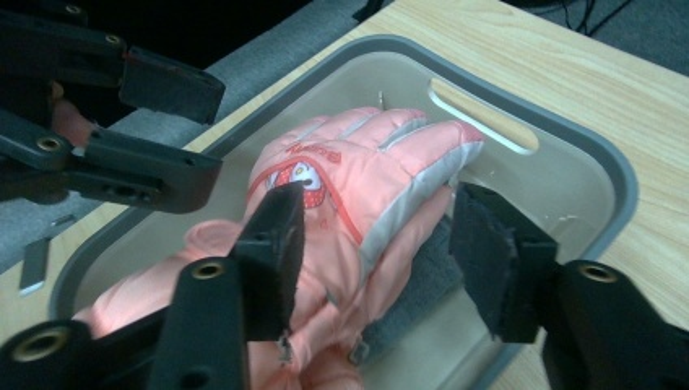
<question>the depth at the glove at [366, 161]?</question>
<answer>About 163mm</answer>
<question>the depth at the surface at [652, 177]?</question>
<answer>About 251mm</answer>
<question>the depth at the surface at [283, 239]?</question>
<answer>About 73mm</answer>
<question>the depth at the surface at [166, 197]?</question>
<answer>About 99mm</answer>
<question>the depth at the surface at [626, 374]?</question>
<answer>About 47mm</answer>
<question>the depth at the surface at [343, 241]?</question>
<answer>About 137mm</answer>
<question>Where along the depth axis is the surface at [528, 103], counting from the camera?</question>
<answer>About 193mm</answer>
